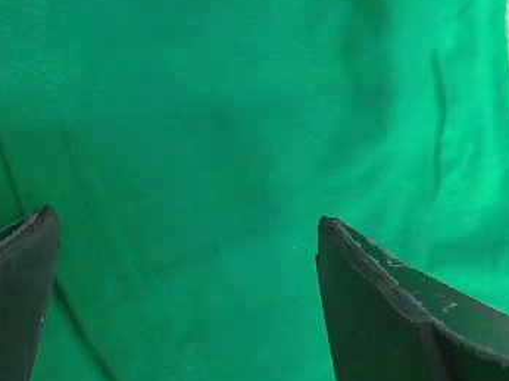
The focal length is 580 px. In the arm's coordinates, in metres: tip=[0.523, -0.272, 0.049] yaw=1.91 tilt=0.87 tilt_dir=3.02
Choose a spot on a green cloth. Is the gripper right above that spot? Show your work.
Green cloth: at (205, 28)
Spot straight below the gripper: (153, 209)
Offset right in the image ≈ 0.016 m
Offset up in the image ≈ 0.053 m
Image right, in the arm's axes = (cos(yaw), sin(yaw)) = (cos(1.91), sin(1.91)) = (-0.333, 0.943)
Image up, in the arm's axes = (-sin(yaw), cos(yaw)) = (-0.943, -0.333)
Move = offset right × image right + offset up × image up = 0.016 × (-0.333, 0.943) + 0.053 × (-0.943, -0.333) = (-0.055, -0.003) m
Goal = tip + move = (0.523, -0.272) + (-0.055, -0.003) = (0.468, -0.275) m
Length of the move = √((-0.055)² + (-0.003)²) = 0.055 m
Lined up (within 0.02 m)? 0.055 ≥ 0.02, so no
